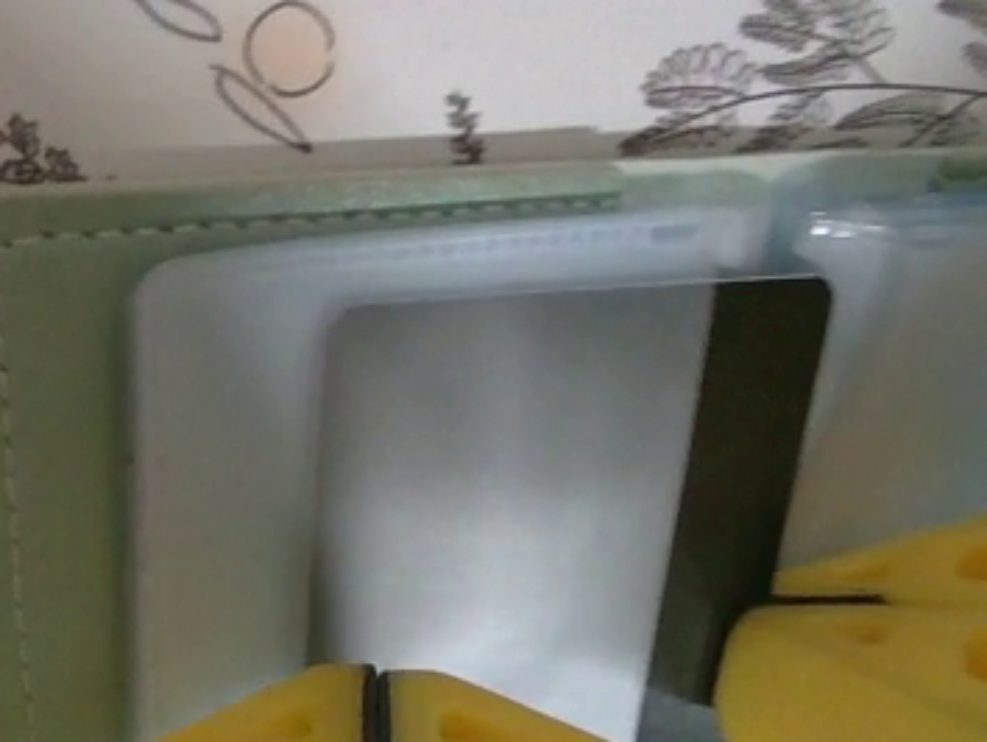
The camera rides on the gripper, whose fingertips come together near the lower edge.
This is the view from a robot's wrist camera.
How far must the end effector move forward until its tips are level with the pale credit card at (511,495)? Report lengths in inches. That'd be 0.8 inches.
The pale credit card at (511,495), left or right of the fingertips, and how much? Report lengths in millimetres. Probably 13 millimetres right.
